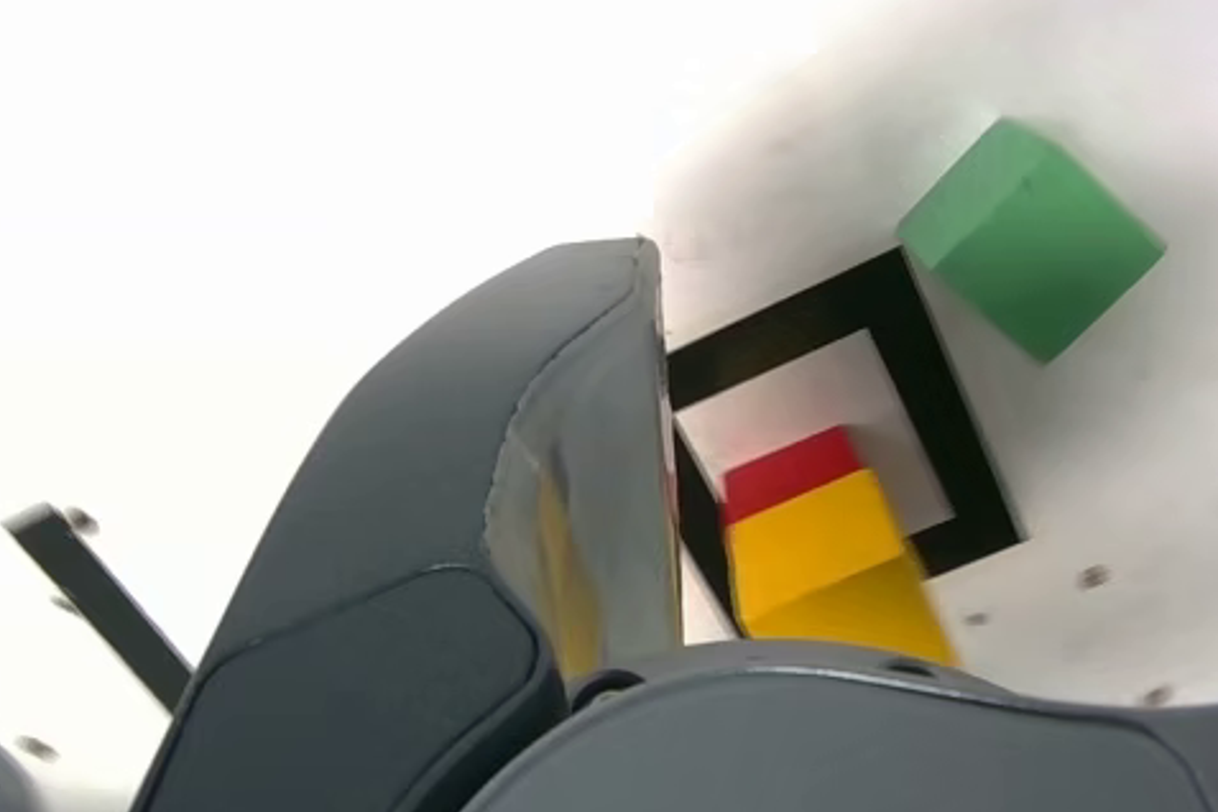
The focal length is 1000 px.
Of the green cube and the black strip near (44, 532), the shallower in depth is the green cube.
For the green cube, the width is 2.1 inches.
